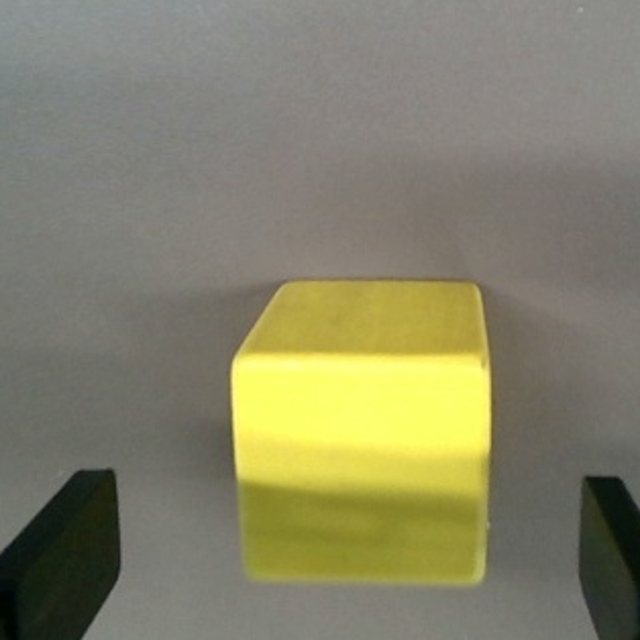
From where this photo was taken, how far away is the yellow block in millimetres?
About 153 millimeters.

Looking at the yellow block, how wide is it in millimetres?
About 50 millimeters.

